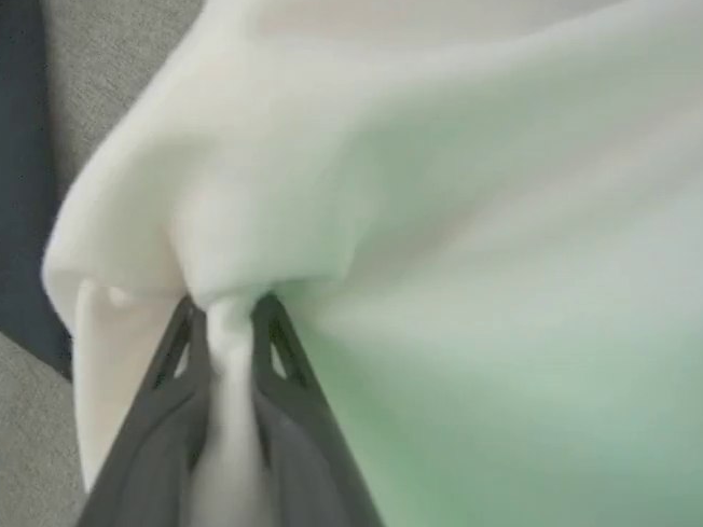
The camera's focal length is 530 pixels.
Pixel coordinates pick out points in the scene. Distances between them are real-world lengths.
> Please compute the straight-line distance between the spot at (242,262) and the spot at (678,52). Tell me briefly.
Straight line: 10.6 centimetres.
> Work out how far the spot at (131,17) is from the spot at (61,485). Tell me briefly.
~17.2 centimetres
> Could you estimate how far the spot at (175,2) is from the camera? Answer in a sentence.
I'd say 18.0 centimetres.
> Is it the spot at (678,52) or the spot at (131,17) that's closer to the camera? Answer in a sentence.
The spot at (678,52) is closest.
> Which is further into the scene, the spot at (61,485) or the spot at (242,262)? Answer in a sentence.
The spot at (61,485) is the more distant one.
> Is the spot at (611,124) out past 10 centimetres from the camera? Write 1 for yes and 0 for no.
1
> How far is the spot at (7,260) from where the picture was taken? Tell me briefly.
15.3 centimetres from the camera.
